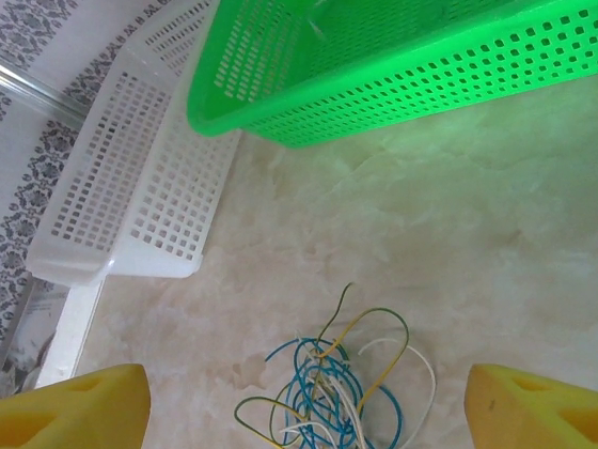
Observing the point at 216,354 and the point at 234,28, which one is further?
the point at 234,28

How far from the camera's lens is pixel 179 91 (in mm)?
386

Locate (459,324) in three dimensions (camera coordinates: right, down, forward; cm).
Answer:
(9.2, 5.7, 23.9)

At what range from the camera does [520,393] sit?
0.074m

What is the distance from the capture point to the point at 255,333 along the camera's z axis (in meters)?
0.349

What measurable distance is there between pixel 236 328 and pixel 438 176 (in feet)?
0.691

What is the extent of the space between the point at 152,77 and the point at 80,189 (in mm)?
193

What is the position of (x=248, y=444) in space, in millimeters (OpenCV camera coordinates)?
(-37, 162, 308)

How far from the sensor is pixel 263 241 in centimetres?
38.9

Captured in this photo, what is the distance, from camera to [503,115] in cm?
27.1

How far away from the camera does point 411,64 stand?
8.47 inches

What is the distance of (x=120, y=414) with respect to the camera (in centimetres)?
8.1

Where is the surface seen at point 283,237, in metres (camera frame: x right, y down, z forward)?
(-0.014, 0.012, 0.371)

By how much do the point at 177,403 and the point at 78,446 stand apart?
0.349 metres

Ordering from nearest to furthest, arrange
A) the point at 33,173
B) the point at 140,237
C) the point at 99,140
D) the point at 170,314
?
the point at 140,237, the point at 170,314, the point at 99,140, the point at 33,173

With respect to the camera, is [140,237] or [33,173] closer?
[140,237]

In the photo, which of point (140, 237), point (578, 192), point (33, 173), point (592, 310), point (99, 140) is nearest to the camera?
point (592, 310)

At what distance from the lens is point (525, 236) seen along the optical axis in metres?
0.232

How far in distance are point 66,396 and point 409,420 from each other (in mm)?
210

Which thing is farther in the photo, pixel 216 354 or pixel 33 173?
pixel 33 173

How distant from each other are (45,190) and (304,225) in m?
0.644

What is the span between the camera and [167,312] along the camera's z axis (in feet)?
1.484

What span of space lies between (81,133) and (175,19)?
0.194m
